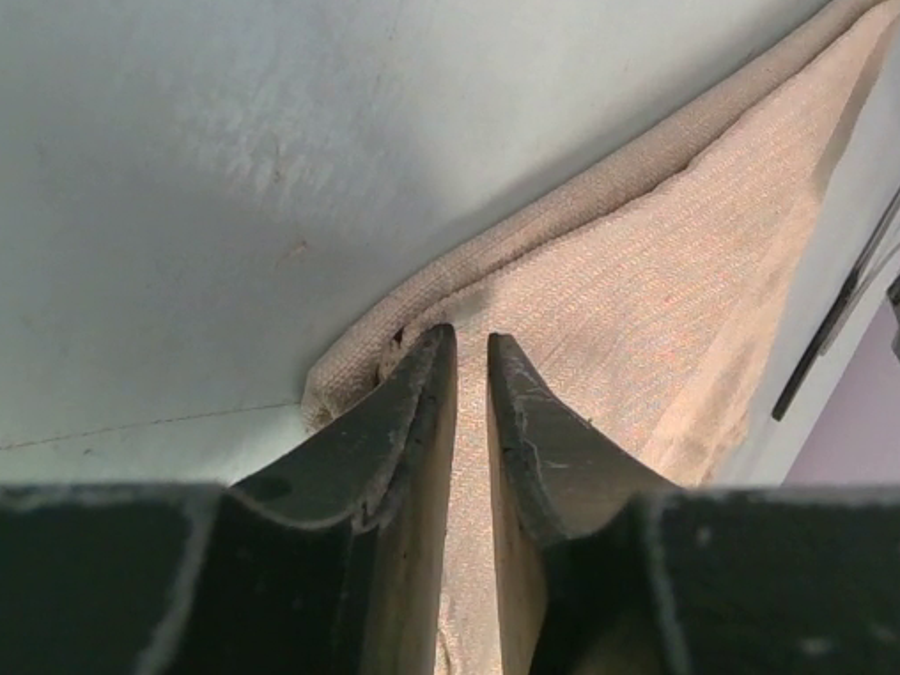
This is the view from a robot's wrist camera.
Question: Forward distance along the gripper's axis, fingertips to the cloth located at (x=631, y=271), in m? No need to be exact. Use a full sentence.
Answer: Moving straight along its axis, the tool tip reaches the level of the cloth located at (x=631, y=271) after 0.04 metres.

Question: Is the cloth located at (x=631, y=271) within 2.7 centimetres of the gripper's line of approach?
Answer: nope

